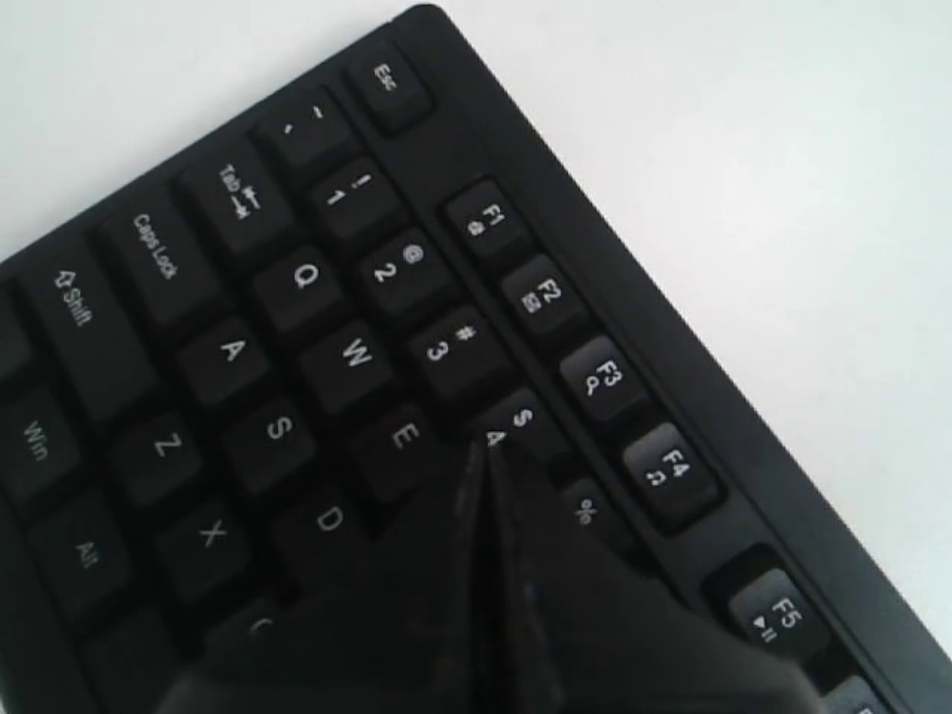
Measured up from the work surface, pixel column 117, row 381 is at 0.018 m.
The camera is 0.149 m above the work surface.
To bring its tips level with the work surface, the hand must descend 0.025 m.
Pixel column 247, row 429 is 0.018 m above the work surface.
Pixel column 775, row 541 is 0.018 m above the work surface.
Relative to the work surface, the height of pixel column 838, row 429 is 0.000 m.
